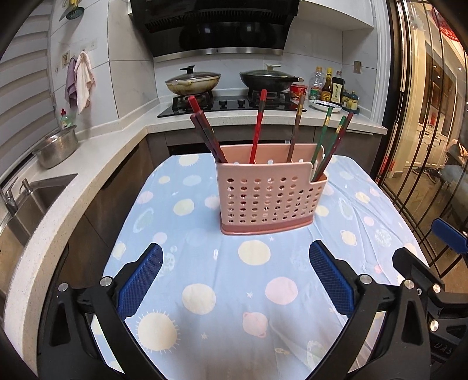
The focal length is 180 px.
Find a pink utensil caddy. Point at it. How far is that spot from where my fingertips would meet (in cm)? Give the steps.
Where the fingertips would meet: at (234, 236), depth ~ 13.1 cm
Pink utensil caddy: at (269, 190), depth ~ 26.5 cm
Ahead = object depth - fingertip depth = 26.5 - 13.1 = 13.4 cm
Right of the fingertips ~ 5.2 cm
Down from the fingertips ~ -3.4 cm
Straight-line distance = sqrt(ahead**2 + right**2 + down**2) = sqrt(13.4**2 + 5.2**2 + (-3.4)**2) = 14.8 cm
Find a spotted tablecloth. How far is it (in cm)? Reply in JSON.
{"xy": [205, 292], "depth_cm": 23.4}
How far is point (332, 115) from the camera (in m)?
0.80
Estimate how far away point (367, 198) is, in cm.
38.8
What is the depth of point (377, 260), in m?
0.25
